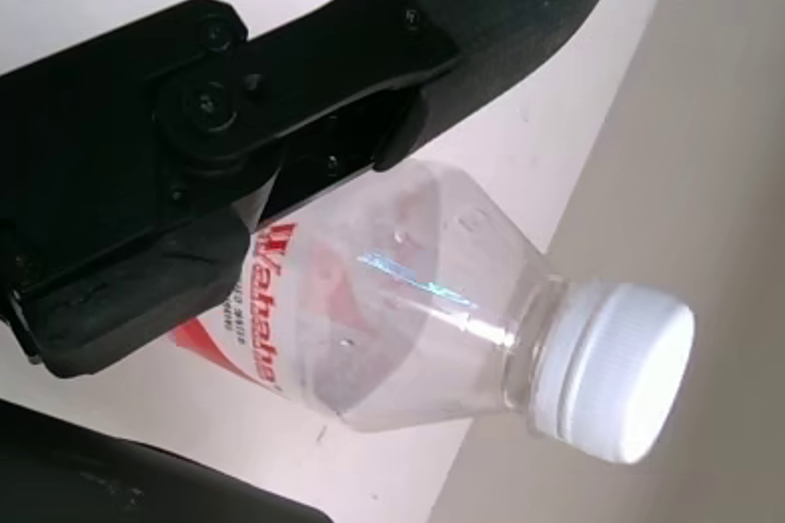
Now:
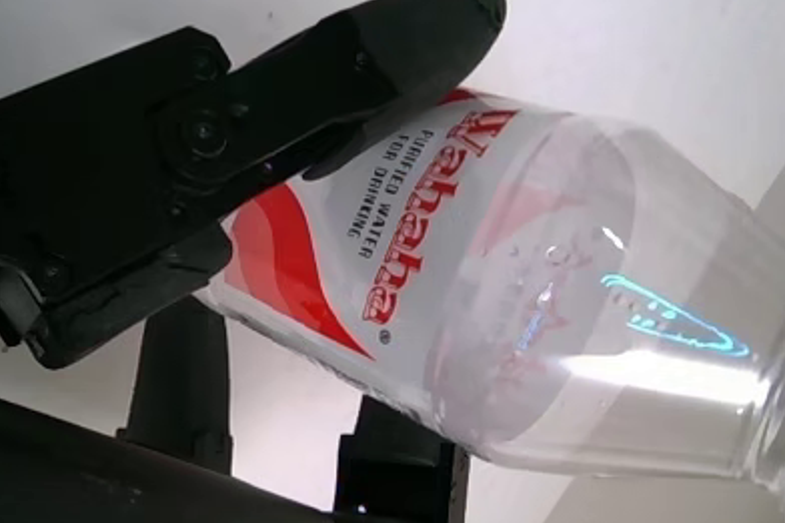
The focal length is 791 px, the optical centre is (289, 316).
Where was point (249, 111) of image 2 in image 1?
on the gripper
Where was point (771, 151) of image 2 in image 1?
[603, 61]
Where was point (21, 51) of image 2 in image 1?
out of view
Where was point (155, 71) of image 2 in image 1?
on the gripper
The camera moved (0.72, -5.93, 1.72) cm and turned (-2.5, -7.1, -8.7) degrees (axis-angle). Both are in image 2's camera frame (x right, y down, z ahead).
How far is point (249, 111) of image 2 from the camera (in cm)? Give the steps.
In image 1: it moves with the camera, so can't triangulate
Depth by eye ≈ 8.7 cm
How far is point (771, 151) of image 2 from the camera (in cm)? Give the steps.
In image 1: (603, 61)
Lens distortion: small
Corrected for the turn = (603, 61) rotated by (2.5, 7.1, 8.7) degrees = (770, 67)
Disparity in y = 67 − 151 = -84 px
Pixels from centre = 67 − 316 = -249 px
Depth = (focal length × move down − pixels from centre × move ahead) ÷ disparity = (791 × (-5.93) − (-249) × 1.72) ÷ (-84) = (-4690.63 − (-428.28)) ÷ (-84) = -4262.35 ÷ (-84) = 50.7 cm
